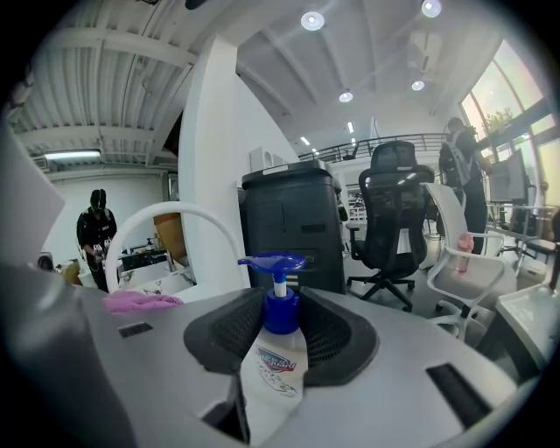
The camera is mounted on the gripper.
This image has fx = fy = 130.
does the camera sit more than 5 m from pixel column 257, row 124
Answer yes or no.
No
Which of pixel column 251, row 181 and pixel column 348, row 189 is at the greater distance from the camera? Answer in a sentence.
When pixel column 251, row 181 and pixel column 348, row 189 are compared by camera distance, the farther is pixel column 348, row 189.
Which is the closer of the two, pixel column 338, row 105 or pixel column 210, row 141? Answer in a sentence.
Depth-wise, of pixel column 338, row 105 and pixel column 210, row 141, the nearer is pixel column 210, row 141.
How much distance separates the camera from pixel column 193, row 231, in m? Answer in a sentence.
In camera coordinates, pixel column 193, row 231 has a depth of 0.559 m.
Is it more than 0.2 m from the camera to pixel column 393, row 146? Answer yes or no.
Yes
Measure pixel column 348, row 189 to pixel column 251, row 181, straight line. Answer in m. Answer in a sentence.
A straight line from pixel column 348, row 189 to pixel column 251, row 181 would be 4.945 m long.
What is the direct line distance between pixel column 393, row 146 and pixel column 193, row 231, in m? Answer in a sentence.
Pixel column 193, row 231 lies at a distance from pixel column 393, row 146 of about 1.144 m.
